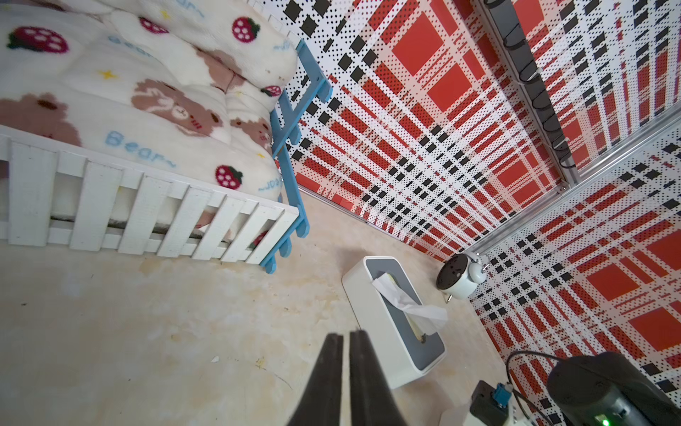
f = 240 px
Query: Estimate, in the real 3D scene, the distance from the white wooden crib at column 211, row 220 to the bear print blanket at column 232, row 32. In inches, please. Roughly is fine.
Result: 9
